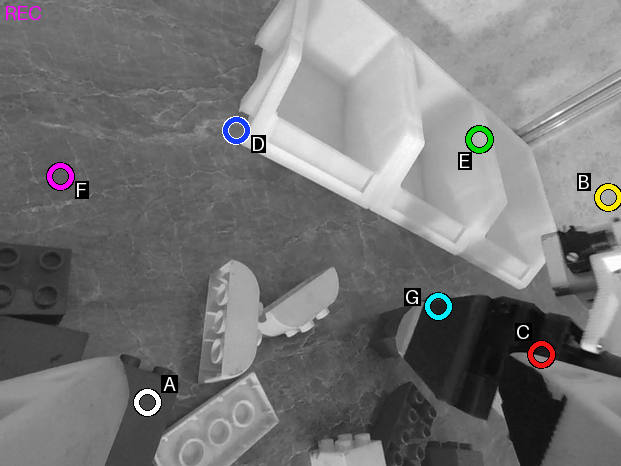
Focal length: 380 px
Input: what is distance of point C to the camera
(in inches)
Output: I'd say 7.0 inches.
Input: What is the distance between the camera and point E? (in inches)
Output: Maybe 15.5 inches.
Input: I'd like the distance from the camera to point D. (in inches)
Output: 11.8 inches from the camera.
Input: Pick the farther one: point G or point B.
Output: Point B is the farther one.
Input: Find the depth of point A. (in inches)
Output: Around 6.4 inches.
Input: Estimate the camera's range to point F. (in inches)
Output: 8.2 inches.
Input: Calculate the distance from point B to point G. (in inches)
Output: It's about 25.6 inches.
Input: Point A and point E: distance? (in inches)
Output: My estimate is 15.0 inches.
